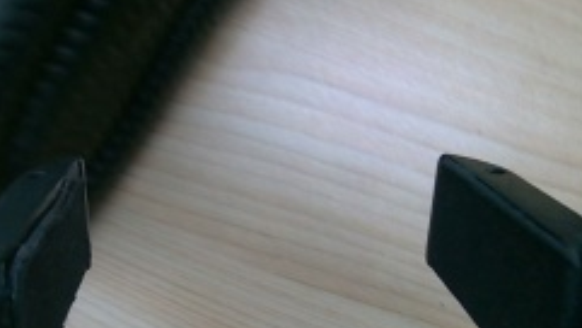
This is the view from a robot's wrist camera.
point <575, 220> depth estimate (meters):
0.080
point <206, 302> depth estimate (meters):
0.182
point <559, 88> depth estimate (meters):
0.221
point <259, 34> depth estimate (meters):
0.212
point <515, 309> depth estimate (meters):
0.083
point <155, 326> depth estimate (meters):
0.178
